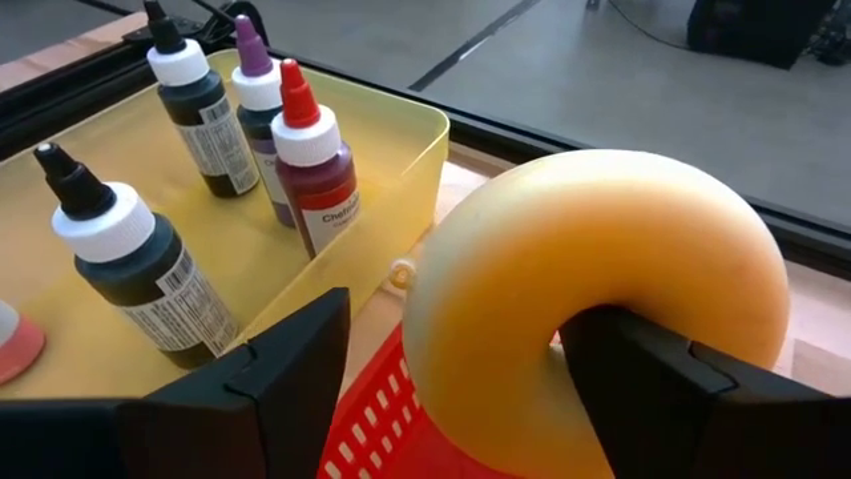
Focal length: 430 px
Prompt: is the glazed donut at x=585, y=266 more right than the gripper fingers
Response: yes

